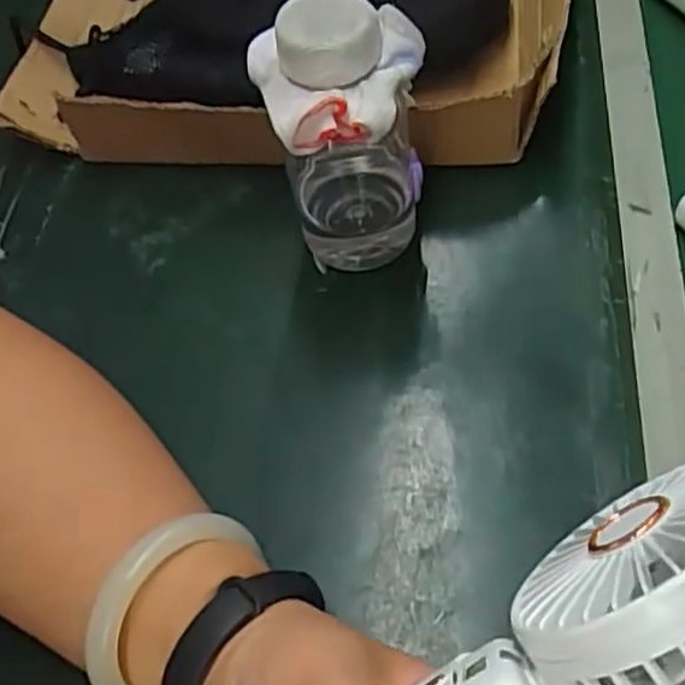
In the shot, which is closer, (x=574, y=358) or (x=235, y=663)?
(x=235, y=663)

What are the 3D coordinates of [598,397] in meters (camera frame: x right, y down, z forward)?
(0.125, 0.027, 0.368)

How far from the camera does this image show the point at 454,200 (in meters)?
0.452

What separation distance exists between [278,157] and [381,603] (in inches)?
10.10

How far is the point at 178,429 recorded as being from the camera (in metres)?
0.394

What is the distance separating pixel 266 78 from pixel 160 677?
242 millimetres

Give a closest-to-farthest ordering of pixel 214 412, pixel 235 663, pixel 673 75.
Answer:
pixel 235 663 < pixel 214 412 < pixel 673 75

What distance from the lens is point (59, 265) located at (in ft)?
1.482

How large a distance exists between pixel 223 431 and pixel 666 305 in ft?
0.789

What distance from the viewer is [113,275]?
0.441m

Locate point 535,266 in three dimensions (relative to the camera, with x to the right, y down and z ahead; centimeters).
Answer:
(10.6, -4.2, 41.2)

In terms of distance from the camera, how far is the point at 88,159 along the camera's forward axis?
1.582 ft

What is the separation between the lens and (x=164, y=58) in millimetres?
466

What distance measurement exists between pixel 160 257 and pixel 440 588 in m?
0.237

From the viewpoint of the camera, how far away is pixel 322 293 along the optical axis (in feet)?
1.388

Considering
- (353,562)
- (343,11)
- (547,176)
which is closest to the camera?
(343,11)

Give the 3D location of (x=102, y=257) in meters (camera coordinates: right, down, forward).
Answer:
(-0.137, -0.050, 0.450)

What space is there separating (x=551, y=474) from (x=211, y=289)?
20.7 centimetres

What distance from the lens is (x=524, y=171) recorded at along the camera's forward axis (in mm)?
450

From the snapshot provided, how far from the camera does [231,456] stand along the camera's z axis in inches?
15.22

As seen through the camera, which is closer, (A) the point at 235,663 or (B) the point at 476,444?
(A) the point at 235,663

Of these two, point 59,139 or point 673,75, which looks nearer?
point 59,139

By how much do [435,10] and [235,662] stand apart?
1.274 feet
